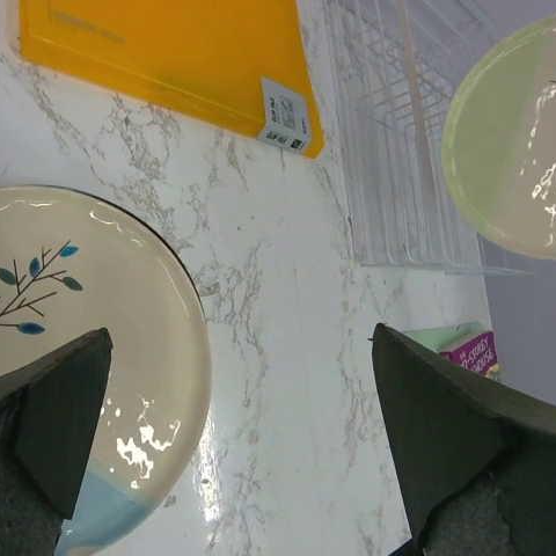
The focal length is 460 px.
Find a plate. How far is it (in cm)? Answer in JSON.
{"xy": [524, 159], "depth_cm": 40.8}
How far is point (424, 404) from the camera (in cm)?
10.4
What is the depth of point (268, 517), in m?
0.40
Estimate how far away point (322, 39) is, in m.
0.58
